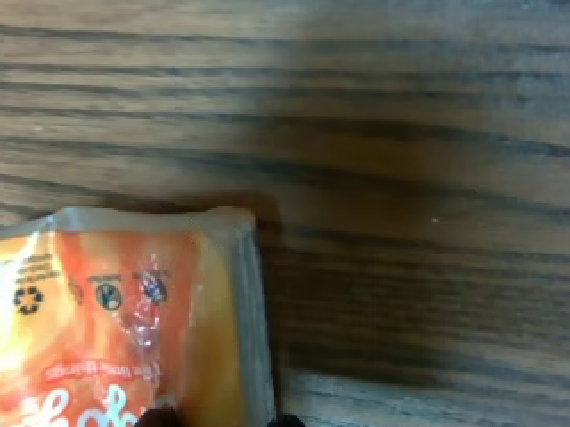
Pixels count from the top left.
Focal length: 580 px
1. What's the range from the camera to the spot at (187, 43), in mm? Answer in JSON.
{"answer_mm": 104}
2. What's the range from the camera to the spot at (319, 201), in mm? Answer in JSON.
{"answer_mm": 105}
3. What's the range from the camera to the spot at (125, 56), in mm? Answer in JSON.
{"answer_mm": 106}
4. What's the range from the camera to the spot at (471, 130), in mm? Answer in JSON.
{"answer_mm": 99}
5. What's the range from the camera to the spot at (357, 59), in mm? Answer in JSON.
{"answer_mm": 100}
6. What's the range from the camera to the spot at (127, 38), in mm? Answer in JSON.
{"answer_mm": 106}
